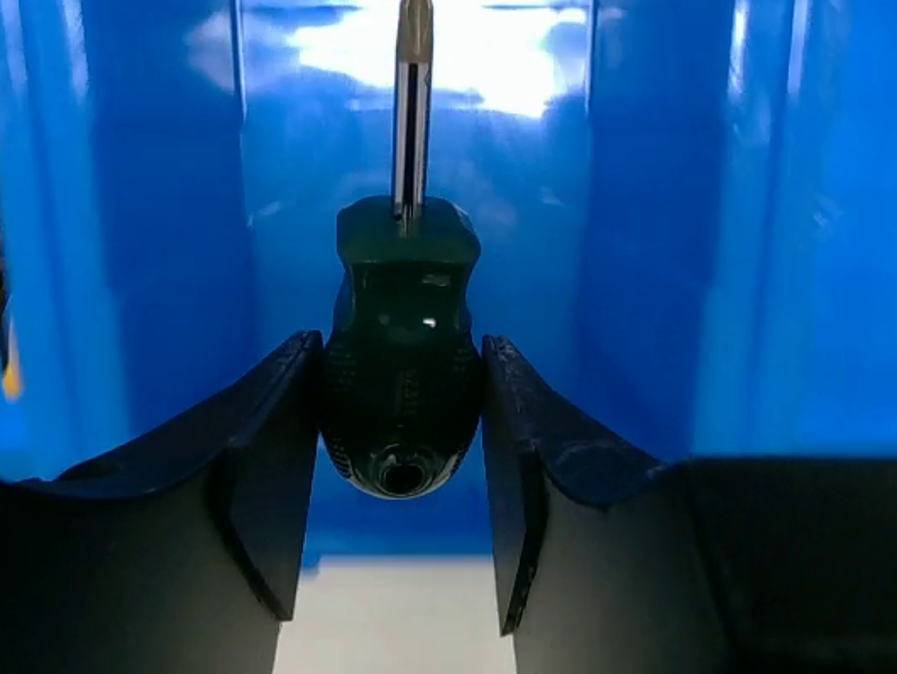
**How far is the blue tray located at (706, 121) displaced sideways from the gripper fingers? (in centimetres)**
Close to 6.7 cm right.

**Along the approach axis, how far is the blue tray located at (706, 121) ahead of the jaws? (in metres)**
About 0.038 m, forward only.

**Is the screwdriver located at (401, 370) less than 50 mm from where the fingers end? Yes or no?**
yes

